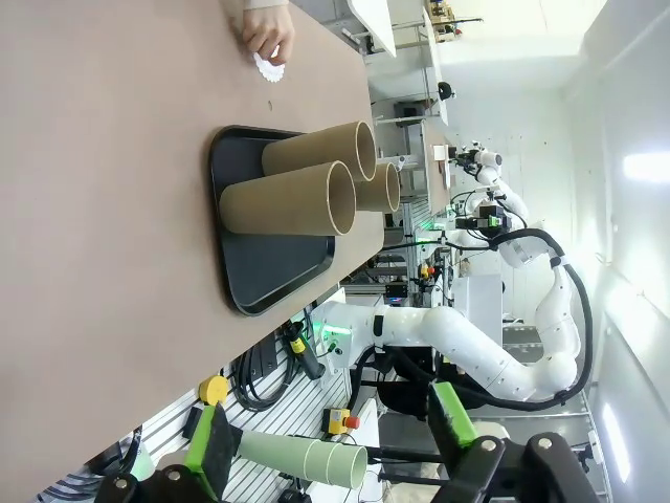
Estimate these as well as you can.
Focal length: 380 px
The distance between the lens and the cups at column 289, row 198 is 41.6 centimeters.
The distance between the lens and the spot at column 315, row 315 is 103.7 centimeters.
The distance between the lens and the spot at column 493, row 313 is 237.2 centimeters.
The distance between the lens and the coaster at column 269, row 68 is 54.2 centimeters.
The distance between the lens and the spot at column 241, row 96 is 48.7 centimeters.
